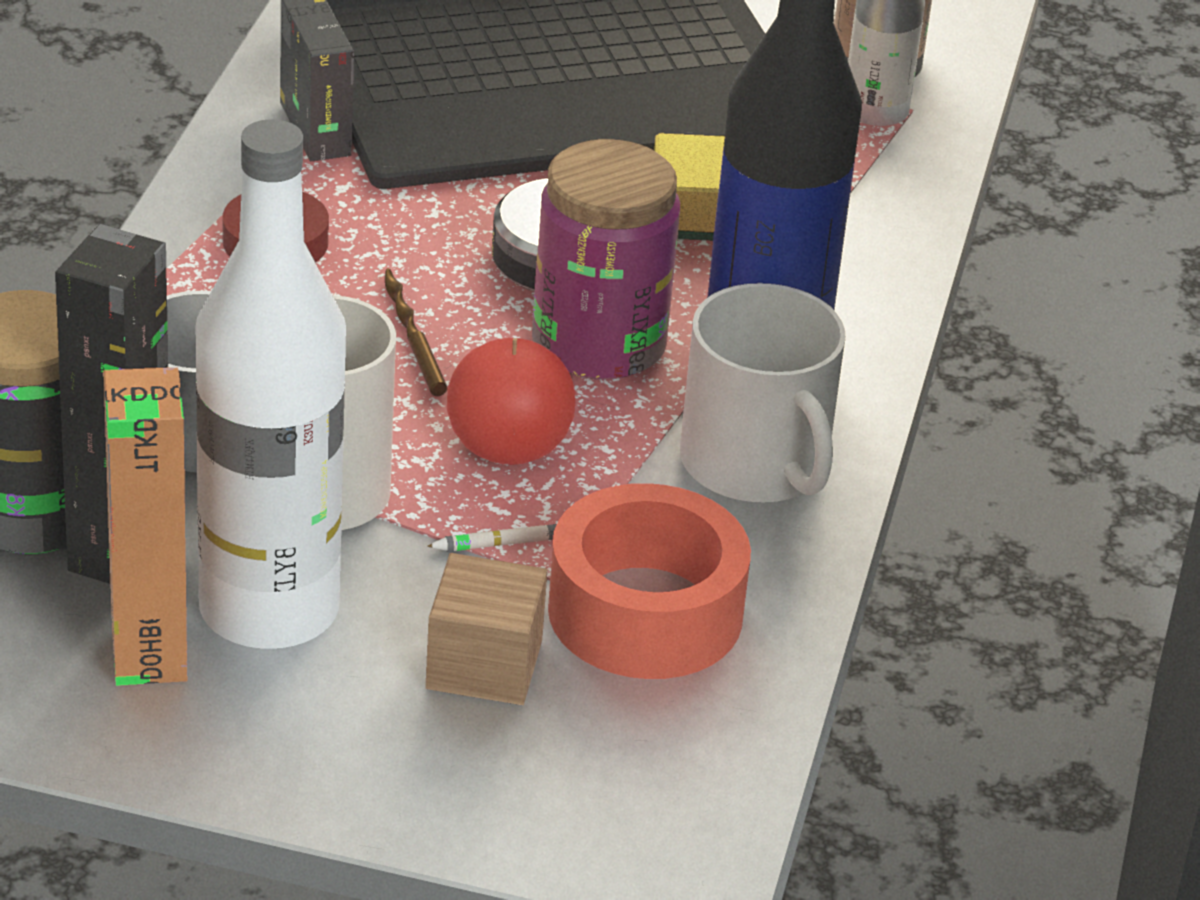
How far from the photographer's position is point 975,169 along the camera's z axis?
7.195 feet

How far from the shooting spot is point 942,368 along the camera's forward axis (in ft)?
10.044

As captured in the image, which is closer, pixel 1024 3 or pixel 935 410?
pixel 1024 3

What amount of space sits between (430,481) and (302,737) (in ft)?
0.723

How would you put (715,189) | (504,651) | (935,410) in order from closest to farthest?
(504,651) < (715,189) < (935,410)

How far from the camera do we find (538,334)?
198.6 cm

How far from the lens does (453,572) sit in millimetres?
1761

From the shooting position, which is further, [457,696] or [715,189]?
[715,189]

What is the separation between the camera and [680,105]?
86.77 inches

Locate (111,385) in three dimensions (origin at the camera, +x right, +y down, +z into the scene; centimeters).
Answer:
(-24.3, -3.2, 166.5)

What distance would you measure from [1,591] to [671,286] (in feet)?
1.436

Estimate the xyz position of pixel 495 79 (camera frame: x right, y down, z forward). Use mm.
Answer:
(-69, -245, 2212)

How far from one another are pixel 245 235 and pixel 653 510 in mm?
305

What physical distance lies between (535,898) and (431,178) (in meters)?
0.623

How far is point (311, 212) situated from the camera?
6.782 feet

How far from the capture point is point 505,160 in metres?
2.140

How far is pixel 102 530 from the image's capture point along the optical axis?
70.57 inches
